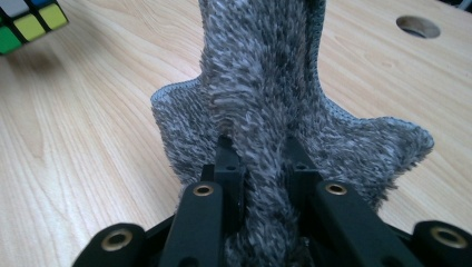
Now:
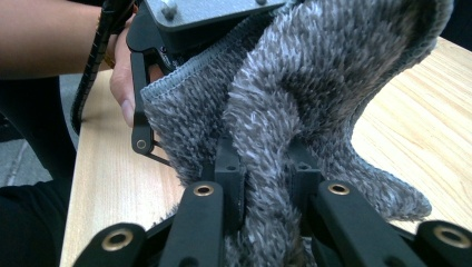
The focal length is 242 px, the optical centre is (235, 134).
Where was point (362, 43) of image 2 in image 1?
moved
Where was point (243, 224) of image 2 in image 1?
moved
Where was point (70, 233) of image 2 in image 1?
out of view
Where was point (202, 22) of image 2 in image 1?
out of view
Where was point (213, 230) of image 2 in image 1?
on the gripper
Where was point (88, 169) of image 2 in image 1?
out of view
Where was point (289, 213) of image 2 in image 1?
moved
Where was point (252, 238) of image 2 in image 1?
moved
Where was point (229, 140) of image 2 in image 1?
moved
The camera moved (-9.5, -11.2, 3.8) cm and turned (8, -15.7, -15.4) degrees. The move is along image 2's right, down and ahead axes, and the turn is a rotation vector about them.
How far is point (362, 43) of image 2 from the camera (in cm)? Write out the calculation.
In image 1: it moved, so can't triangulate
Depth ≈ 7.8 cm
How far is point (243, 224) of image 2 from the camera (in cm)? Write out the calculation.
In image 1: it moved, so can't triangulate
Depth ≈ 7.9 cm
